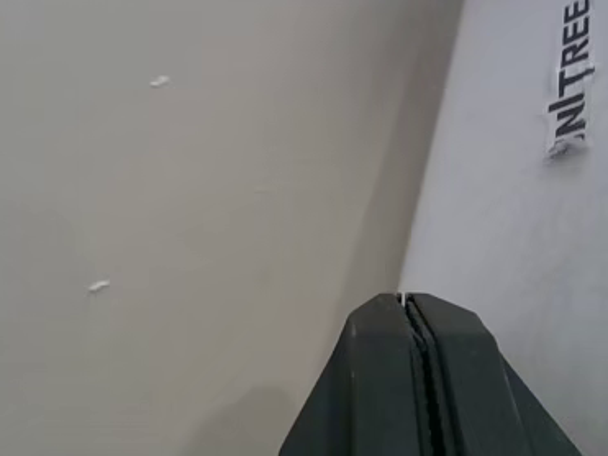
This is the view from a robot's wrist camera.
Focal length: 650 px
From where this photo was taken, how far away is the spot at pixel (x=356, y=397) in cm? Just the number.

6.6

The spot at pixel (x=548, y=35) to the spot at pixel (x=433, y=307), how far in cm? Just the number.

7.7

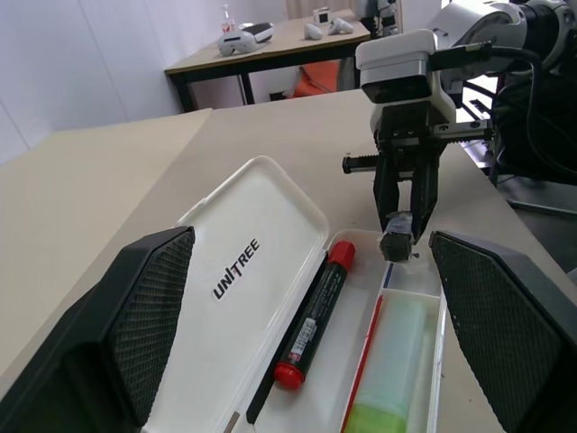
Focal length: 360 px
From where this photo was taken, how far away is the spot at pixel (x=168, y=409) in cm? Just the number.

17.2

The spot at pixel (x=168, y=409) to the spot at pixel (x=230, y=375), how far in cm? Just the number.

3.9

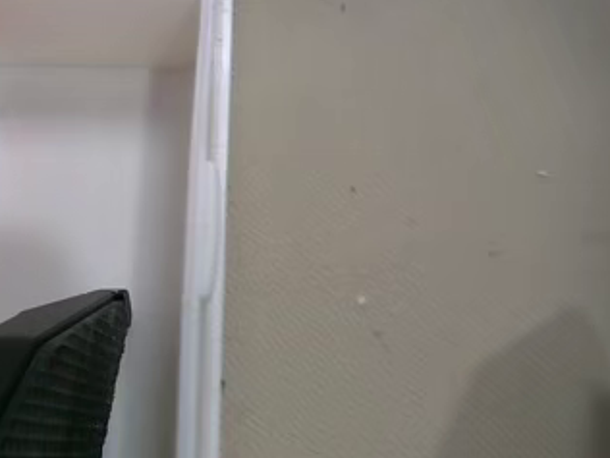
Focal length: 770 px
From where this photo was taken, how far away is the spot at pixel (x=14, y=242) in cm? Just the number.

11.3

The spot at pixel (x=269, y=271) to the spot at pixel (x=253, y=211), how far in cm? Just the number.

1.1

